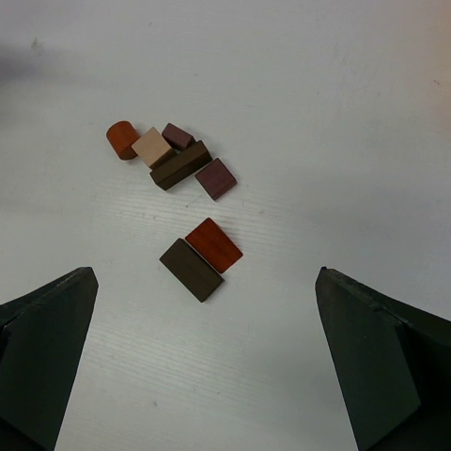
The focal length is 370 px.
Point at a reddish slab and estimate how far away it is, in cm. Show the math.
Pixel: (216, 178)
Edges: (206, 166), (226, 191)
Size in pixels = sqrt((226 - 206)**2 + (191 - 166)**2) = 32 px
Physical size ~ 3.1 cm
Distance from the camera = focal length * physical size / size in pixels = 370 * 3.1 / 32 = 35.8 cm
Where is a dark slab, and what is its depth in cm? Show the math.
Pixel: (186, 265)
Edges: (170, 248), (213, 291)
Size in pixels = sqrt((213 - 170)**2 + (291 - 248)**2) = 61 px
Physical size ~ 5.8 cm
Distance from the camera = focal length * physical size / size in pixels = 370 * 5.8 / 61 = 35.2 cm
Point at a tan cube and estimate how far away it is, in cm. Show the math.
Pixel: (151, 147)
Edges: (141, 136), (163, 162)
Size in pixels = sqrt((163 - 141)**2 + (162 - 136)**2) = 34 px
Physical size ~ 3.4 cm
Distance from the camera = focal length * physical size / size in pixels = 370 * 3.4 / 34 = 37.0 cm
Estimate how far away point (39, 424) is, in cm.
10.1
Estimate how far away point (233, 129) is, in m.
0.375
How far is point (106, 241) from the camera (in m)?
0.385
